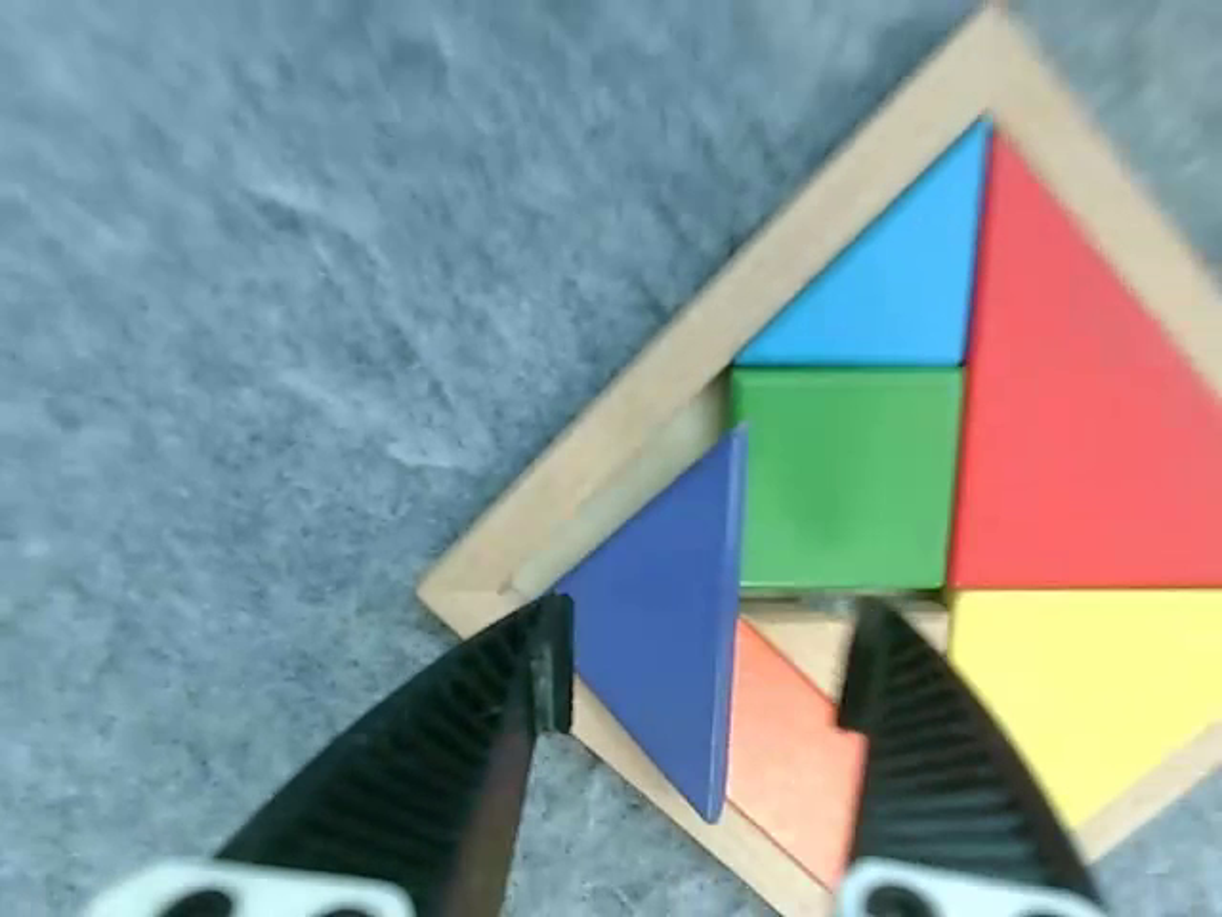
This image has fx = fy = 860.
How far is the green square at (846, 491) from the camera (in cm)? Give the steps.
True size ≈ 3.5 cm
Edge pixels: (846, 369), (846, 587)
Size in the image = 587 − 369 = 218 px
Distance from the camera = focal length × true size ÷ size in the image = 860 × 3.5 ÷ 218 = 13.8 cm
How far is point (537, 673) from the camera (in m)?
0.109
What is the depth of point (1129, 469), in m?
0.133
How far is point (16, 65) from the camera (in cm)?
12.5
